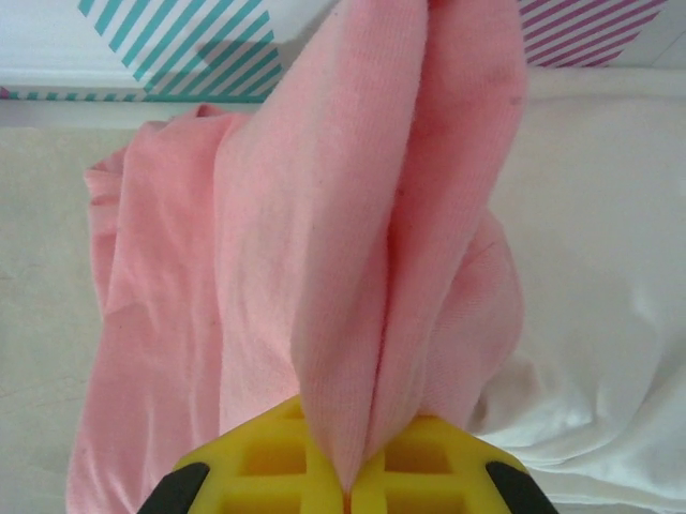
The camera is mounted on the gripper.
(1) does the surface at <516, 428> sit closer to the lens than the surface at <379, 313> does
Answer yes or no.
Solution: no
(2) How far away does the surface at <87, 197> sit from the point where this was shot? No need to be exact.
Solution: ~24cm
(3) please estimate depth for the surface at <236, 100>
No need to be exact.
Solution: ~26cm
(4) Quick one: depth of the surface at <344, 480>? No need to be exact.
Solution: ~6cm
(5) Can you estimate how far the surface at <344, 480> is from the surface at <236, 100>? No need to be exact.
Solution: ~24cm
